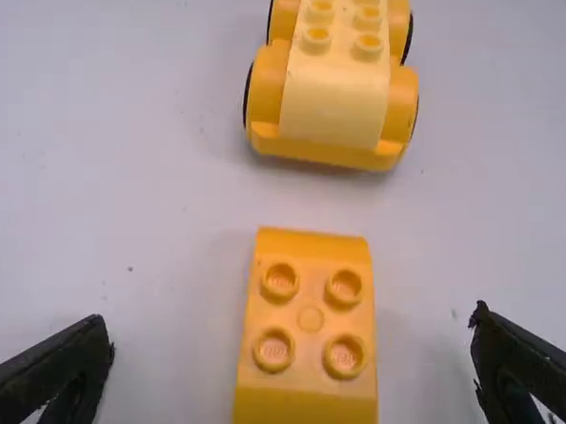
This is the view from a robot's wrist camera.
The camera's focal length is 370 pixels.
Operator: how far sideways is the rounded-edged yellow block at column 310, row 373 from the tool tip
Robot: right: 0.4 cm
